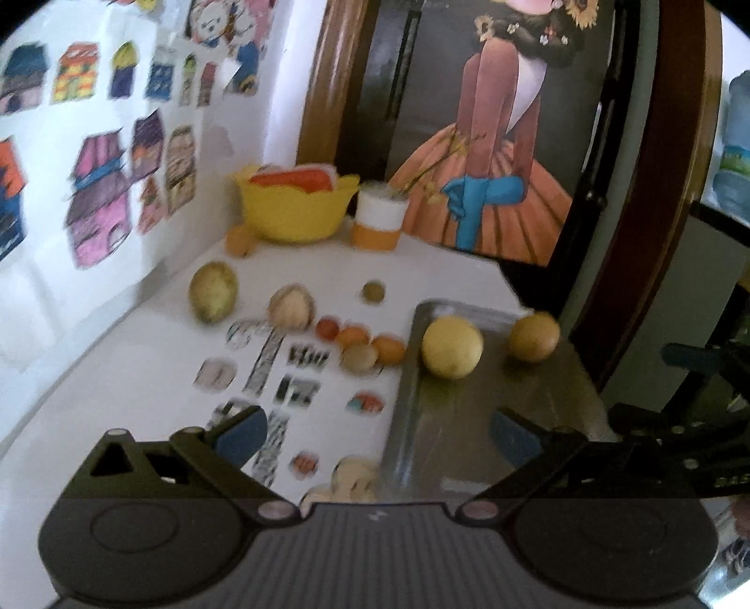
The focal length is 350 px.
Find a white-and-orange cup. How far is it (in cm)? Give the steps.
Pixel: (381, 210)
Endpoints: (356, 213), (402, 222)
Apparent span = √((402 − 356)² + (222 − 213)²) = 47 px
Real span ≈ 7.6 cm
Depth = focal length × real span ÷ apparent span = 350 × 7.6 ÷ 47 = 56.6 cm
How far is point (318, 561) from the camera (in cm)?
4.4
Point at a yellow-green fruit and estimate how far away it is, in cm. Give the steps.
Pixel: (451, 343)
Endpoints: (437, 376), (465, 319)
Apparent span = √((465 − 437)² + (376 − 319)²) = 64 px
Real span ≈ 5.9 cm
Depth = focal length × real span ÷ apparent span = 350 × 5.9 ÷ 64 = 32.3 cm
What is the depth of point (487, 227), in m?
0.957
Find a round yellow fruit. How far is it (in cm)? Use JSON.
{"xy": [535, 335], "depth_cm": 34.2}
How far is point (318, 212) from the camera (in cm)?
48.7
